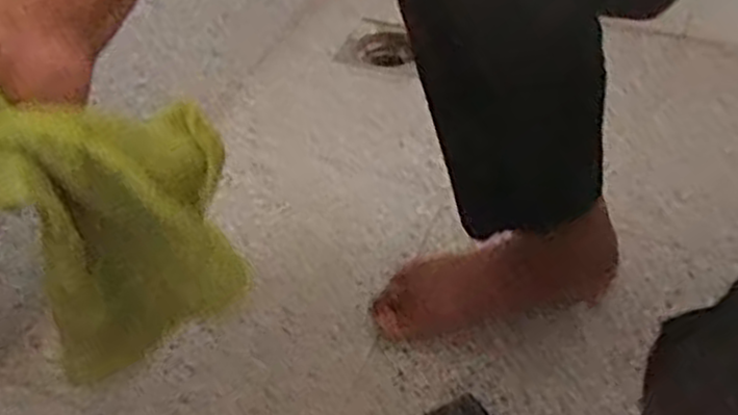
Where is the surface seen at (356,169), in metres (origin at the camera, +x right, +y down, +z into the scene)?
(-0.014, -0.042, 0.895)

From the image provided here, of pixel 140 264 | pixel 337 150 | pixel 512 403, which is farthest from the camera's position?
pixel 337 150

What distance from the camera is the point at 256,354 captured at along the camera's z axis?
0.699m

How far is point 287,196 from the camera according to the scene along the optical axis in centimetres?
85.9

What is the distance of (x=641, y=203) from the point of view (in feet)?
2.804

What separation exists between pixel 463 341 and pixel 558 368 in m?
0.084

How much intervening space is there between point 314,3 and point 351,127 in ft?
0.817

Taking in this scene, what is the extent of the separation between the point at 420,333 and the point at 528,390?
10.4 centimetres

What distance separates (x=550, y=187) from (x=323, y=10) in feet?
1.952

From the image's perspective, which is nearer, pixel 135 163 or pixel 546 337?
pixel 135 163

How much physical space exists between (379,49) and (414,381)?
540mm

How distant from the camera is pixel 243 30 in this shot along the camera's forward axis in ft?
3.402

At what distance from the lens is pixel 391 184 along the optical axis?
87.5 cm

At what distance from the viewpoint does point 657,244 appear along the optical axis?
80.1 cm

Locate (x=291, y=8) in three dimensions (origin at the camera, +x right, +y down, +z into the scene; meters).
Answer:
(-0.103, -0.264, 1.083)

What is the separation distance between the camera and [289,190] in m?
0.865

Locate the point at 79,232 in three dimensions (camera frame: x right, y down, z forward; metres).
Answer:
(-0.136, 0.012, 0.371)

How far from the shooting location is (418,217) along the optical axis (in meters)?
0.834

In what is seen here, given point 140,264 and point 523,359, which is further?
point 523,359

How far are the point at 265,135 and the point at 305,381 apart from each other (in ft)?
1.178

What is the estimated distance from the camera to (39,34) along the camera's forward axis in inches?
13.60

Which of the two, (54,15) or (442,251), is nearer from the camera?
(54,15)

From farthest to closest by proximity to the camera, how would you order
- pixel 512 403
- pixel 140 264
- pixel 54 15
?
pixel 512 403 > pixel 140 264 > pixel 54 15
